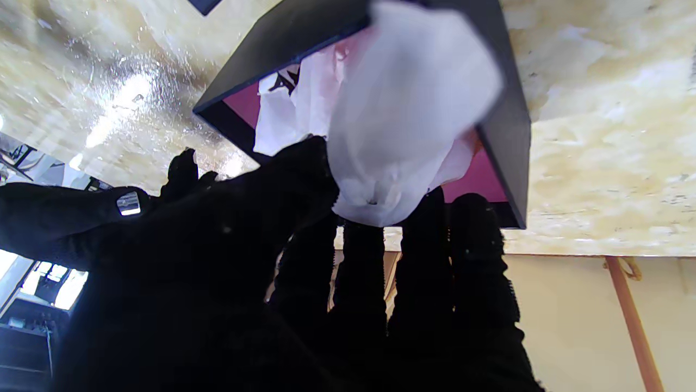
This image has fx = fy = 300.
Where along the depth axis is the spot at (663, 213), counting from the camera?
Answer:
8.7 in
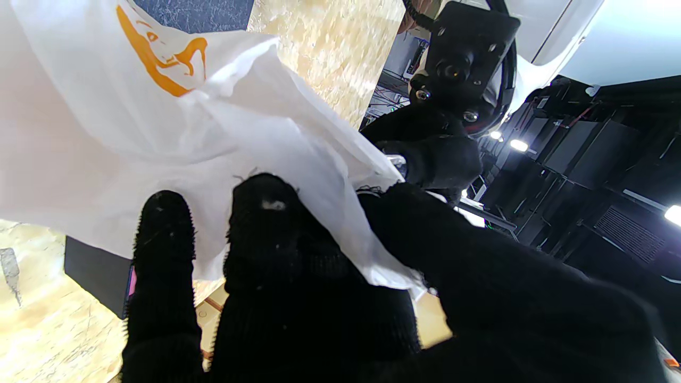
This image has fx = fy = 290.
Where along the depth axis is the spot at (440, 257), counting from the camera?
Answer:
2.7 in
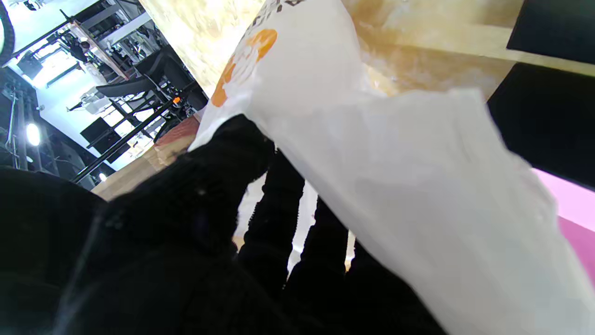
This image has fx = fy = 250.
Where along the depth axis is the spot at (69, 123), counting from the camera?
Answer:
144.6 in
